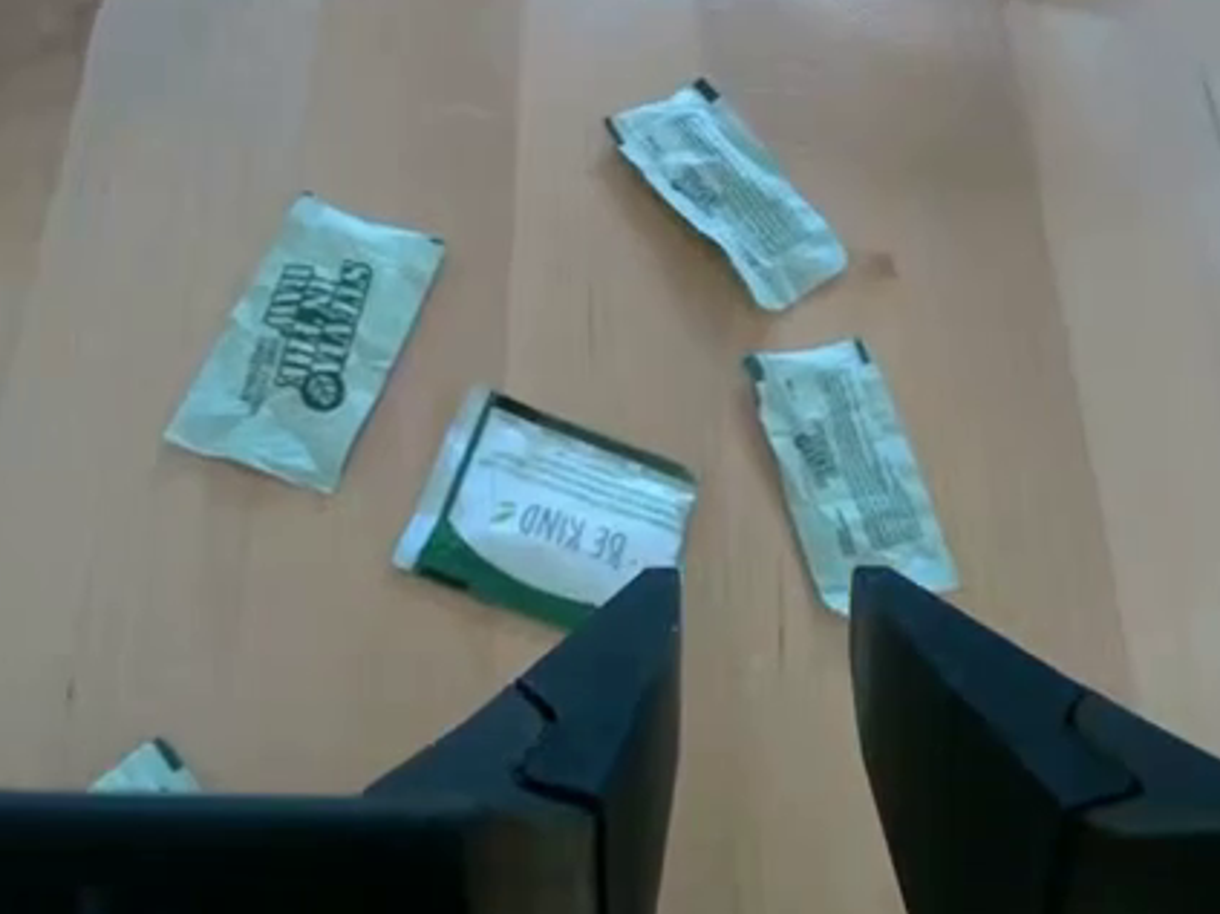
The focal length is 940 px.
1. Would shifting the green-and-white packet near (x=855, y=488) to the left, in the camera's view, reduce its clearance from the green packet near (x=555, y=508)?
Yes.
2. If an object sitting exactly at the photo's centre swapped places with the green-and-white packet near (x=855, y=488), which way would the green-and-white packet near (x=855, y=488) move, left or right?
Left.
